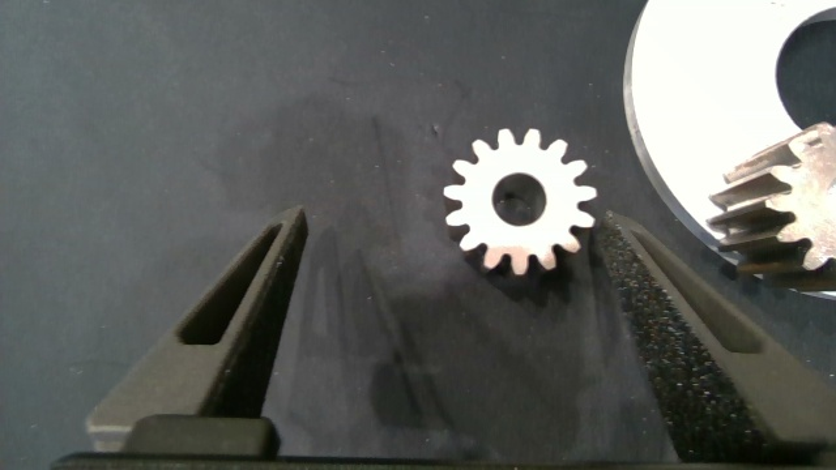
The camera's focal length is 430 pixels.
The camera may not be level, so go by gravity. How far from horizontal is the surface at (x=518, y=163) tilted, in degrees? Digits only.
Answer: 2
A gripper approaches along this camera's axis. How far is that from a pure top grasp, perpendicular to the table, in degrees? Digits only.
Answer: 10
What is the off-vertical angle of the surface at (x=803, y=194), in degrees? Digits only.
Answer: 88
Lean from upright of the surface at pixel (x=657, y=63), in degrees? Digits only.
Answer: 88
